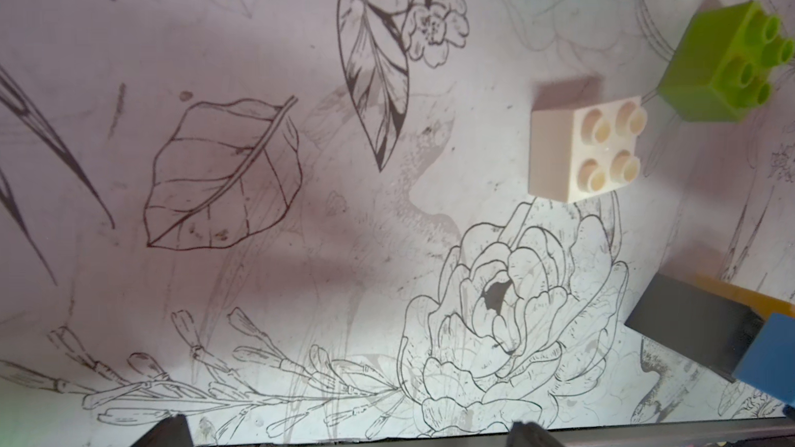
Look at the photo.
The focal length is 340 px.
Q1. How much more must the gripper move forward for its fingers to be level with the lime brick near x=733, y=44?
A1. 89 millimeters

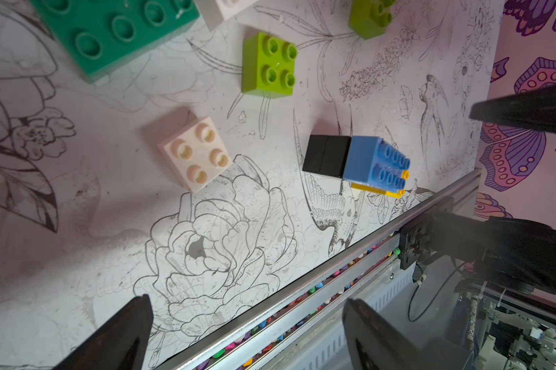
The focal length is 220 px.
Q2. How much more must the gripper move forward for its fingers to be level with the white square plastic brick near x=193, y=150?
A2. 57 millimeters

